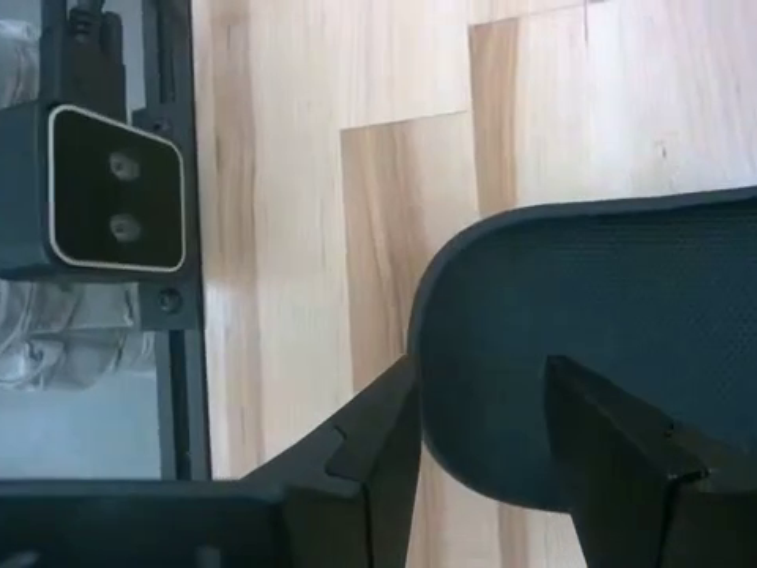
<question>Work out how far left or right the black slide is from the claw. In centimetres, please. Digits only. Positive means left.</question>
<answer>-6.1</answer>
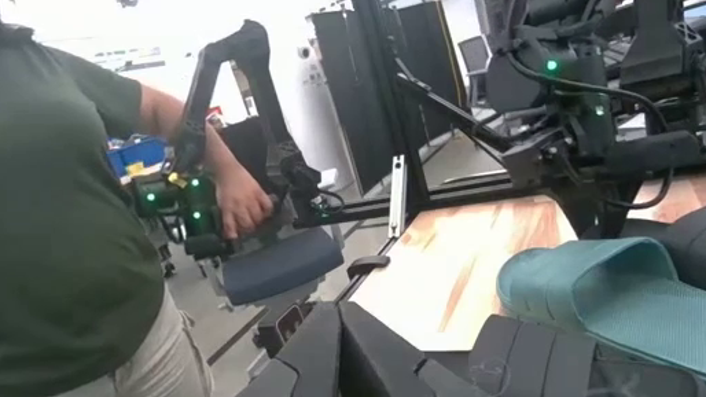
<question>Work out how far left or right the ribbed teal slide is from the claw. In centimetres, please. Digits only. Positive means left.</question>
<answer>-22.9</answer>
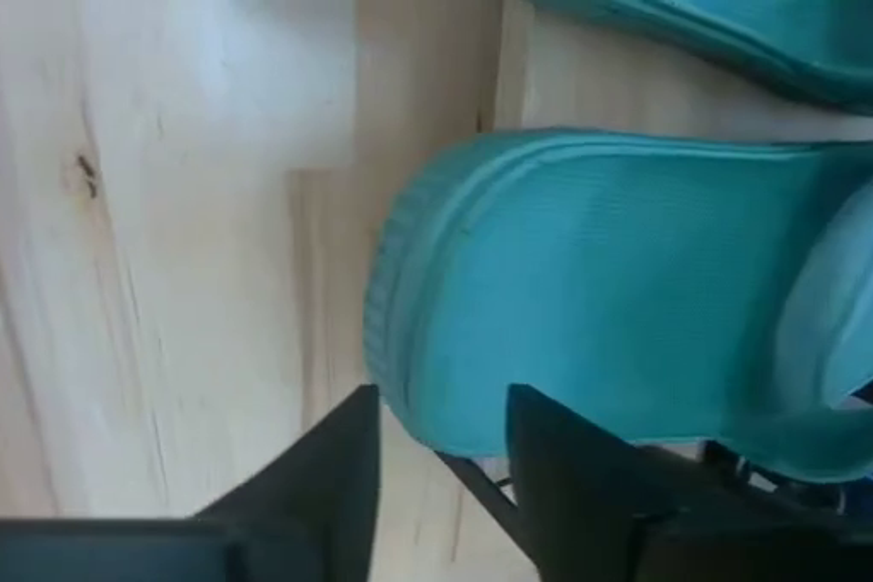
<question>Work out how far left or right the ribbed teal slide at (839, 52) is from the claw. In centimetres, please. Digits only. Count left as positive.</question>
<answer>-11.2</answer>
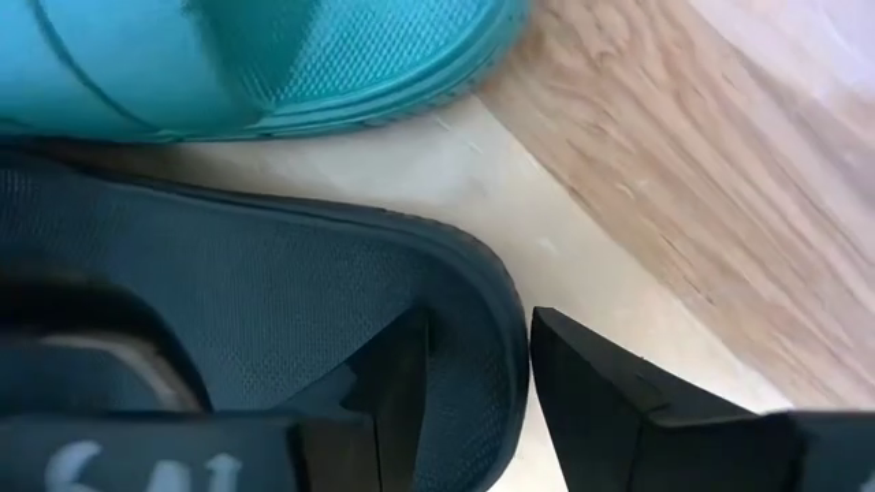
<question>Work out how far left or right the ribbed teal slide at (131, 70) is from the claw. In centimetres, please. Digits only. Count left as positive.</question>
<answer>+7.1</answer>
